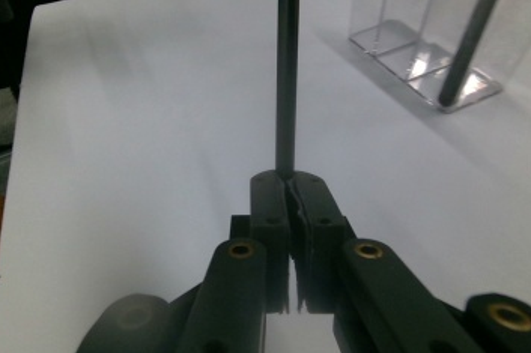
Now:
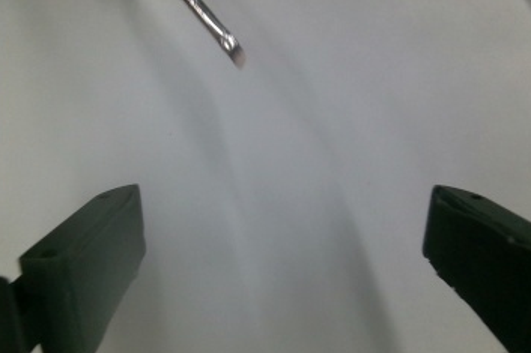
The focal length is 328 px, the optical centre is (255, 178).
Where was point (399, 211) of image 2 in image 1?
hidden
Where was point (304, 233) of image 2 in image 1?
hidden
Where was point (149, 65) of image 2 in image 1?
[128, 180]
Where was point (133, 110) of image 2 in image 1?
[117, 214]
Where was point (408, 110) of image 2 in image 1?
[327, 176]
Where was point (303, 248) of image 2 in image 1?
hidden
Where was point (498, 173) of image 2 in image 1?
[404, 207]
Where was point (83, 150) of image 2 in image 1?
[76, 252]
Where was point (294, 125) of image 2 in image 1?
[243, 202]
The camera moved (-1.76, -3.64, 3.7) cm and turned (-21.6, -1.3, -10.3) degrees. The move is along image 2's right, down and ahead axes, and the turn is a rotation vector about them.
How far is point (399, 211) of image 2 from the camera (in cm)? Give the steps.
In image 1: hidden, so can't triangulate
Depth by eye ≈ 14.7 cm
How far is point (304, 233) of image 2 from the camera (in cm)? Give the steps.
In image 1: hidden, so can't triangulate
Depth by eye ≈ 14.6 cm
